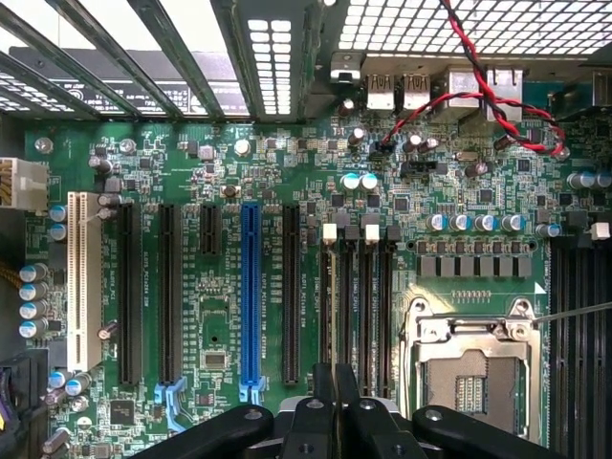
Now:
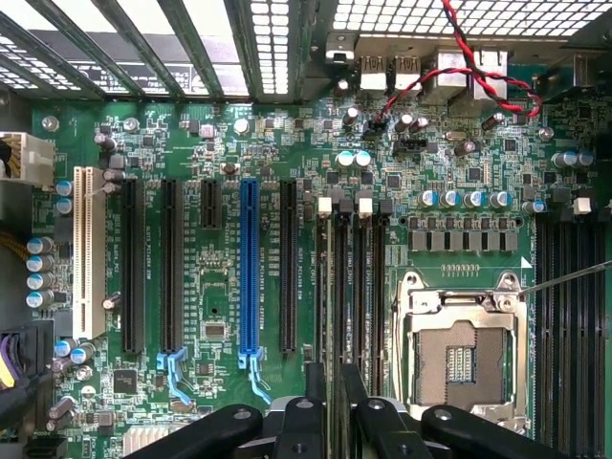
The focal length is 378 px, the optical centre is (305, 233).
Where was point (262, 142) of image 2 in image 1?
[264, 163]
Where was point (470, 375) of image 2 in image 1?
[481, 405]
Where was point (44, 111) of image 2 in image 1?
[37, 132]
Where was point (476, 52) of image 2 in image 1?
[490, 71]
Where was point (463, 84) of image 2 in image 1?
[475, 105]
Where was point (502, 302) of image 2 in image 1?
[515, 330]
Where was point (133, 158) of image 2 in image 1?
[129, 180]
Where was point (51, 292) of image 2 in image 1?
[45, 320]
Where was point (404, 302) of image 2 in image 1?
[411, 330]
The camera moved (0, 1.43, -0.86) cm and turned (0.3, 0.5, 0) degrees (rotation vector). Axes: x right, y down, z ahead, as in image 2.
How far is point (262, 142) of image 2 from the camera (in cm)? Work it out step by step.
Match in image 1: (264, 163)
Lens distortion: small
Corrected for the turn = (264, 163) rotated by (-0.3, -0.5, 0) degrees = (261, 165)
Parallax in y = 165 - 142 = 23 px
Pixels from centre = 165 - 233 = -68 px
Depth = (focal length * move down - pixels from centre * move ahead) / parallax = (378 * 1.43 - (-68) * (-0.86)) / 23 = (540.54 - 58.48) / 23 = 482.06 / 23 = 21.0 cm
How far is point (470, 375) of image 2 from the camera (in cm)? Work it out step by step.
Match in image 1: (481, 405)
Lens distortion: small
Corrected for the turn = (481, 405) rotated by (-0.3, -0.5, 0) degrees = (477, 407)
Parallax in y = 407 - 375 = 32 px
Pixels from centre = 407 - 233 = 174 px
Depth = (focal length * move down - pixels from centre * move ahead) / parallax = (378 * 1.43 - 174 * (-0.86)) / 32 = (540.54 - (-149.64)) / 32 = 690.18 / 32 = 21.6 cm
